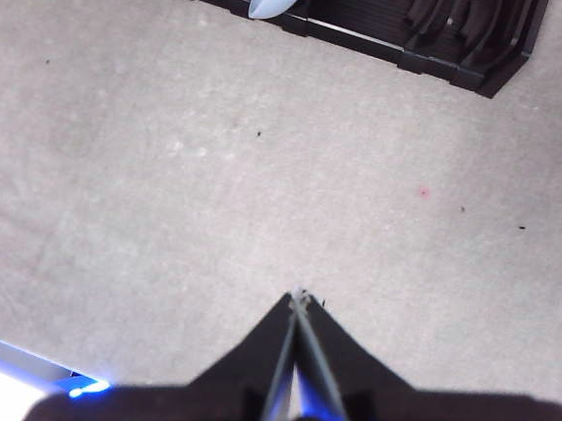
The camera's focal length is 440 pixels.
Q1. If I'm looking through this camera, how far away is the spot at pixel column 58, row 256? I need it in m.
A1. About 0.409 meters from the camera.

Q2. For this image, determine the depth of the spot at pixel column 279, row 45. I need it in m.
A2. I'd estimate 0.421 meters.

Q3. what is distance of the spot at pixel column 488, row 75 to the camera
I need it in m.
A3. 0.374 meters, roughly.

Q4. From the camera, how far is the spot at pixel column 236, row 169? I need it in m.
A4. That's 0.408 meters.

Q5. What is the direct line distance between the spot at pixel column 58, row 256 and the spot at pixel column 283, row 236? I need it in m.
A5. roughly 0.203 meters

Q6. What is the distance between the camera and the spot at pixel column 283, row 236? I need it in m.
A6. I'd estimate 0.396 meters.

Q7. So how far is the spot at pixel column 488, row 75 from the spot at pixel column 488, row 302? I need it in m.
A7. I get 0.196 meters.

Q8. How far does the spot at pixel column 488, row 302 lie from the point of view of this shot? I need it in m.
A8. 0.374 meters.

